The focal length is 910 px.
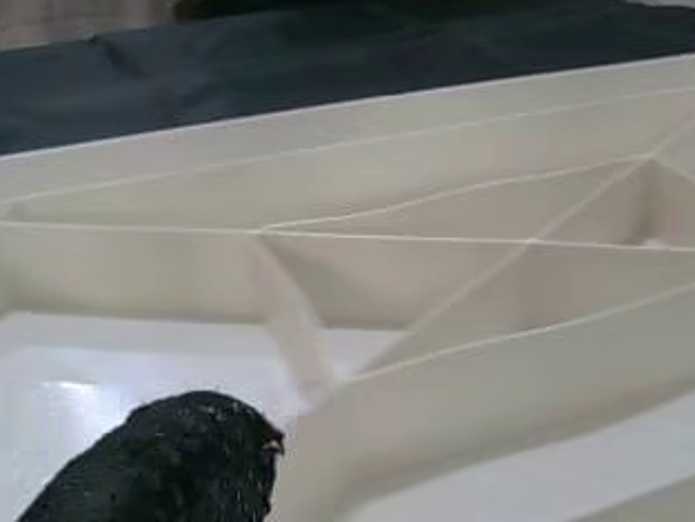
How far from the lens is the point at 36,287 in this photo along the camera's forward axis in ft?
1.008

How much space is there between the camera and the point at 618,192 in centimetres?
33.3

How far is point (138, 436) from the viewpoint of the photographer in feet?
0.280

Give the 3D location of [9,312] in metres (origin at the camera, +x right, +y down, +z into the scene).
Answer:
(-0.107, 0.017, 0.308)

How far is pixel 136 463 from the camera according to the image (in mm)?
81

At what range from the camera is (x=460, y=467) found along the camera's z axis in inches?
8.29

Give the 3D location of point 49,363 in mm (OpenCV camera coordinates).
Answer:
(-86, 30, 279)

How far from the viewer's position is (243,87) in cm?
60.8

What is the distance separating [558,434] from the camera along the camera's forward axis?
0.718ft

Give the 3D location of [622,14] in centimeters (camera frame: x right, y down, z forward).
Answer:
(22.5, -20.2, 73.2)

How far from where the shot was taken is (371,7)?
82.1 cm

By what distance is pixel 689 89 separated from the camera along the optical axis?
411 millimetres
